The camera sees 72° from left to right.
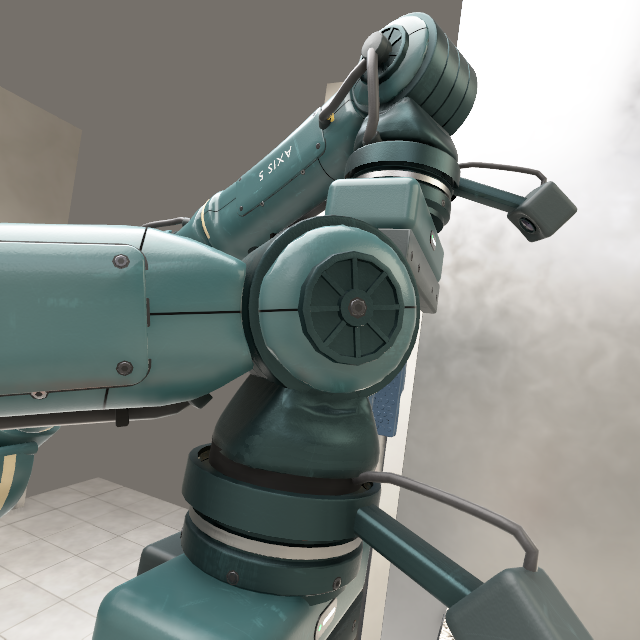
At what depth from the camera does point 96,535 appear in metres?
2.795

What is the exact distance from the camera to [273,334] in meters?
0.131

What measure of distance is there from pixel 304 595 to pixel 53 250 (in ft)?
0.391

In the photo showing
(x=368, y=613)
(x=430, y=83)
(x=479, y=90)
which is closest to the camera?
(x=430, y=83)

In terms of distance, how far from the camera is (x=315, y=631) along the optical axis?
13.9 centimetres

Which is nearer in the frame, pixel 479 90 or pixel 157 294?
pixel 157 294

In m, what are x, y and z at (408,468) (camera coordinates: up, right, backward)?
(-0.345, 0.206, -1.029)

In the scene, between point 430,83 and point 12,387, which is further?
point 430,83

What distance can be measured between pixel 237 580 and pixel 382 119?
23.4cm

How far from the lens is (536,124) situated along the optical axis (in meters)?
0.980

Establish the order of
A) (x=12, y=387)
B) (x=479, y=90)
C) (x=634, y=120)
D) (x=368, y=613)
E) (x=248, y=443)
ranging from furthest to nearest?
(x=368, y=613) > (x=479, y=90) > (x=634, y=120) > (x=248, y=443) > (x=12, y=387)

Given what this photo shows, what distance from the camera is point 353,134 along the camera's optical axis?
0.285m

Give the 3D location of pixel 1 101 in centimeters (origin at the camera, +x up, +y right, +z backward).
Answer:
(130.3, -189.9, -264.0)

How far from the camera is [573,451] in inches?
35.51

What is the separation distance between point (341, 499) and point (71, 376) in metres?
0.083

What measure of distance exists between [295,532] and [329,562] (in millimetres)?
19

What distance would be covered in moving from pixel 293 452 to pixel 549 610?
74mm

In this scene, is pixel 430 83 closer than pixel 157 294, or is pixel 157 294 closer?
pixel 157 294

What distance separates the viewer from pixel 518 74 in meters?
1.004

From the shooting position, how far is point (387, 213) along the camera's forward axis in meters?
0.212

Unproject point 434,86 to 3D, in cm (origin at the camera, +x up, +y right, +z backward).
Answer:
(13.3, 6.5, -25.2)

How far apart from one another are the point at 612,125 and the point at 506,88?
239 millimetres

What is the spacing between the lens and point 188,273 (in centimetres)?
12.7
